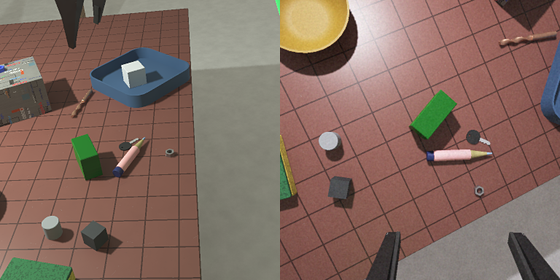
Prompt: So how far is the block near (432, 114) from the spot at pixel (371, 157) (m)? Format: JSON
Response: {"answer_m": 0.13}

Prompt: Give me the range from the camera to the cylinder near (329, 140). [m] Format: JSON
Response: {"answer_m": 0.39}

Prompt: Judging from the image, how far is the marker near (454, 154) from the key near (475, 137) (m)? Format: JSON
Response: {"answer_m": 0.06}

Prompt: I need to know which is nearer the camera, the key near (475, 137) or the block near (432, 114). Format: JSON
Response: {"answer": "block"}

